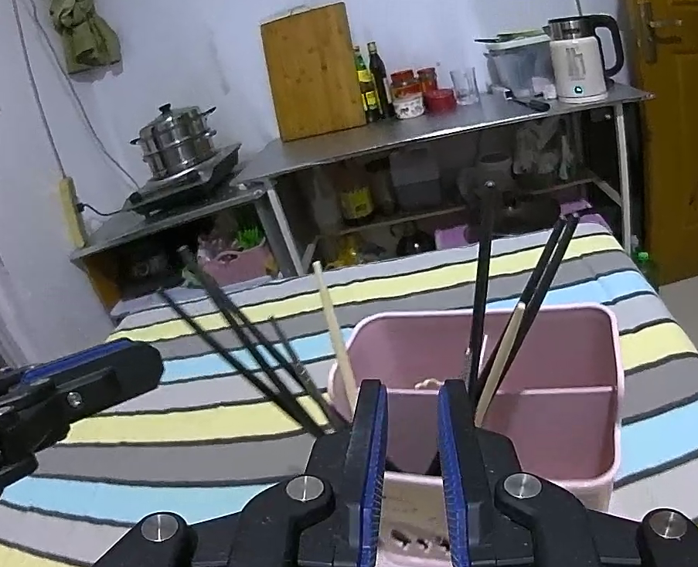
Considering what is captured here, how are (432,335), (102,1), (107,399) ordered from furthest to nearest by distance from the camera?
1. (102,1)
2. (432,335)
3. (107,399)

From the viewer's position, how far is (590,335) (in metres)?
0.234

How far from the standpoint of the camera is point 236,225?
4.583ft

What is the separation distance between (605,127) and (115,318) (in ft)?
5.887

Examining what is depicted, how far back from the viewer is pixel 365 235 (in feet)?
5.575

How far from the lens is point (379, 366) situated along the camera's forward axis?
292mm

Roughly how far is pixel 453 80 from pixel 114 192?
1.300 metres

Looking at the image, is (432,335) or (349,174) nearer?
(432,335)

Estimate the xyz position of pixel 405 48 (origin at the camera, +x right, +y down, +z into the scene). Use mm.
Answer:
(174, -797, 1466)

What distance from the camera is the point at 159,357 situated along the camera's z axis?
0.167m

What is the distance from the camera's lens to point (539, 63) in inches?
48.78

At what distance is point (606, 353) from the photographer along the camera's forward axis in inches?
8.65

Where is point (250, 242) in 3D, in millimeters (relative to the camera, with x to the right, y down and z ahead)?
(-291, -118, 1383)

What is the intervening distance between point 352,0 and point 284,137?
21.13 inches

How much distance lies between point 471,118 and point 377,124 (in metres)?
0.344

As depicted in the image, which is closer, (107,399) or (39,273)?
(107,399)

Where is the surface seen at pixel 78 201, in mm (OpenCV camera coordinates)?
(-952, -276, 1450)

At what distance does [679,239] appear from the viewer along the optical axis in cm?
132.7

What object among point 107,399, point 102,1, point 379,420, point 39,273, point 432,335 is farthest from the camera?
point 102,1

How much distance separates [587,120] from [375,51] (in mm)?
766

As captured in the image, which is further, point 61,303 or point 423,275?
point 61,303

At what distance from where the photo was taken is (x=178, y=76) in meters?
1.578

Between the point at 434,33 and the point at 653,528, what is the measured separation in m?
1.646
